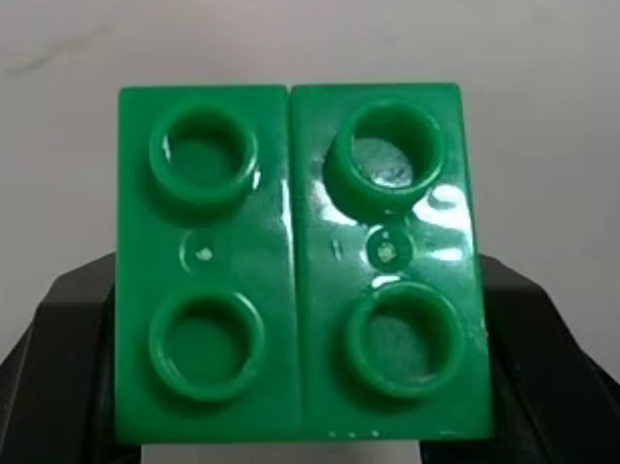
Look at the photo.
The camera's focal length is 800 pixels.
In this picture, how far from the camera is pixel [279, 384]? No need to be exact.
7 cm.
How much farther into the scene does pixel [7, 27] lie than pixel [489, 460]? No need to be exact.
7 cm.
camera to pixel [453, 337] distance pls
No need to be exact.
7 cm.
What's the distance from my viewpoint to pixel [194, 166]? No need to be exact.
8 cm.
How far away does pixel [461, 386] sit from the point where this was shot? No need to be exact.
7 cm.
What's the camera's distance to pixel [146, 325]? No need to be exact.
7 cm.
